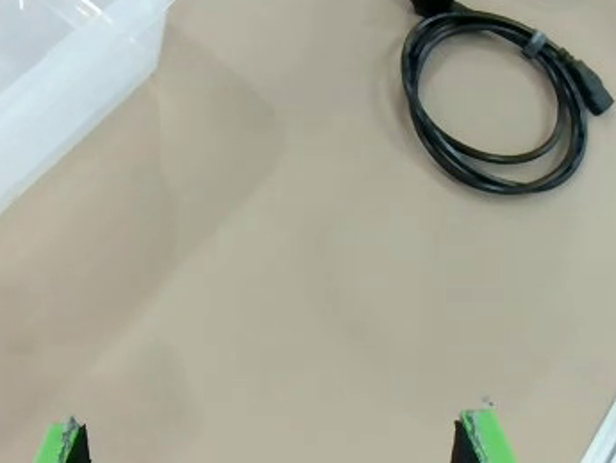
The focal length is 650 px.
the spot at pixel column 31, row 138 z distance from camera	352 mm
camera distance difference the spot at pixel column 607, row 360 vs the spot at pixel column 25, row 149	60 mm
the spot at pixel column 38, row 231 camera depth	379 mm
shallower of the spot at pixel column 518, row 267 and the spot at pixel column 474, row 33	the spot at pixel column 518, row 267
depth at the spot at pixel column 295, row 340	382 mm
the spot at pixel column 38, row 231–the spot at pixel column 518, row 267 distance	317 mm
